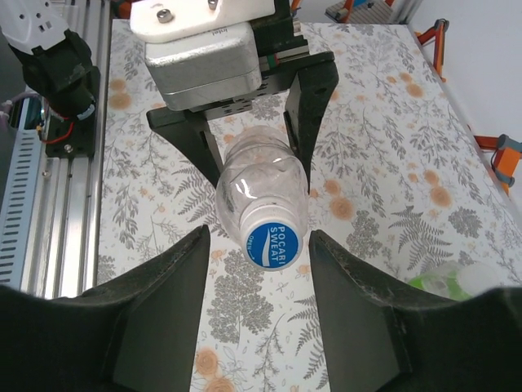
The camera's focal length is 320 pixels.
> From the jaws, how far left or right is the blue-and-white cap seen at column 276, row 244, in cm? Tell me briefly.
0.8 cm right.
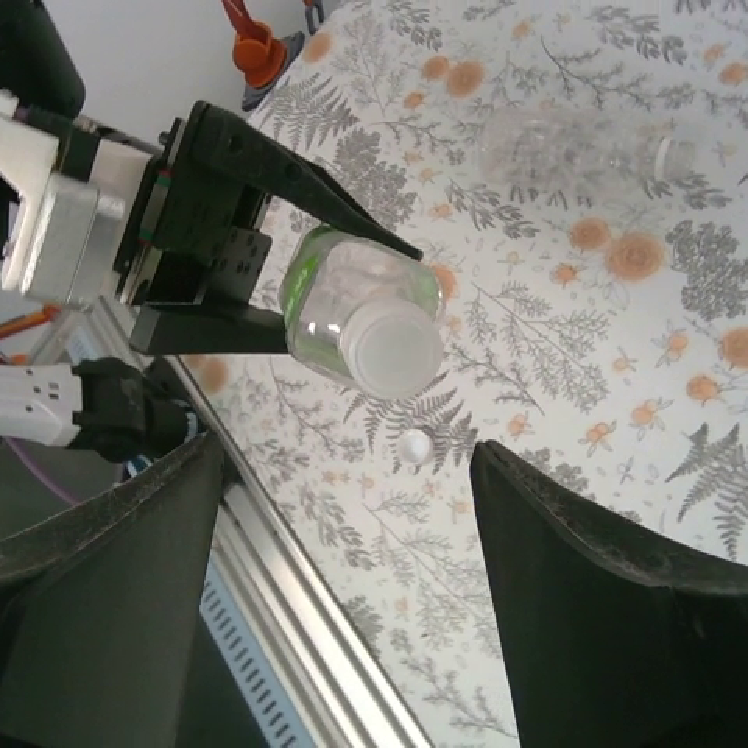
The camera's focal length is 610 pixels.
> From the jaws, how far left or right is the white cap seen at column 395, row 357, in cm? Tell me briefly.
1.6 cm right.
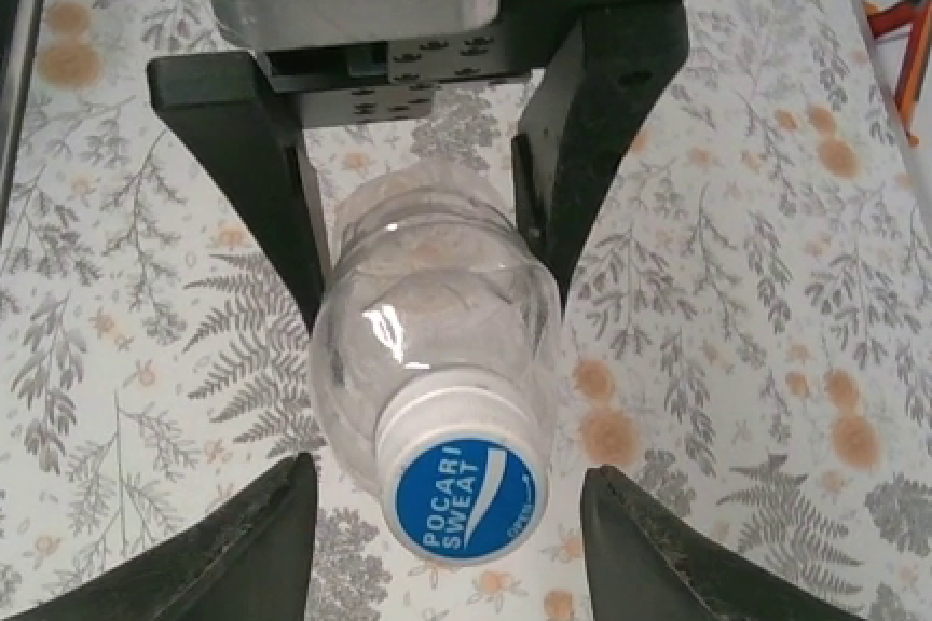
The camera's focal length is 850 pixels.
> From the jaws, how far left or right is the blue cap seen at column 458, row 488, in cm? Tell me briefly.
0.2 cm right.
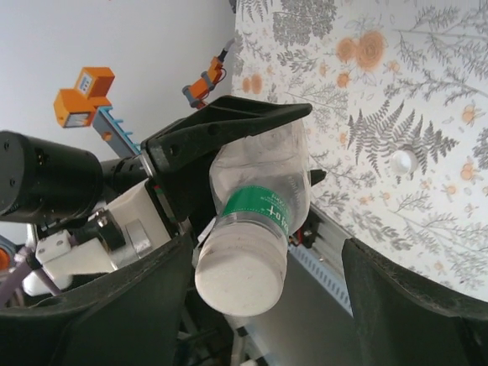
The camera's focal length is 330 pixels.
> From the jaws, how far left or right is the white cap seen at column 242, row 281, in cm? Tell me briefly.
1.0 cm left.
